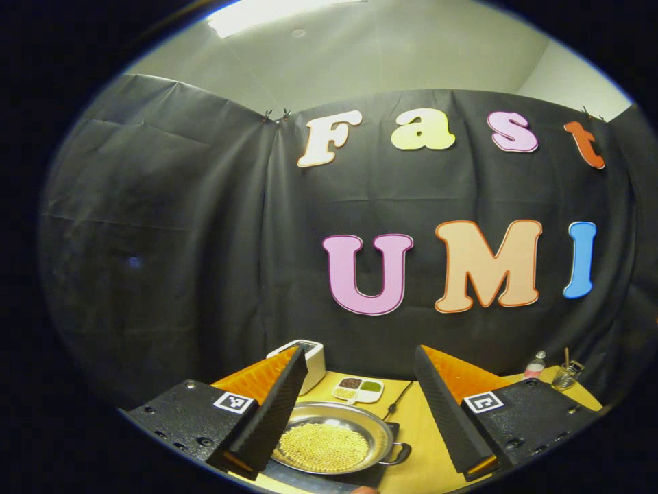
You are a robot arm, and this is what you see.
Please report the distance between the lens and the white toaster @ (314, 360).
58.7cm
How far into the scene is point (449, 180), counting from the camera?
55.1cm
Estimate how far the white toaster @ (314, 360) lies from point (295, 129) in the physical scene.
108.9cm
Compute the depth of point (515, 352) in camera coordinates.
41.2cm
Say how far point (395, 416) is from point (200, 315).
74.1cm
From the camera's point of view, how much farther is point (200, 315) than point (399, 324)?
8.8cm
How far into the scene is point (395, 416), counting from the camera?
40.9cm
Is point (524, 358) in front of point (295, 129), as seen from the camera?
Yes
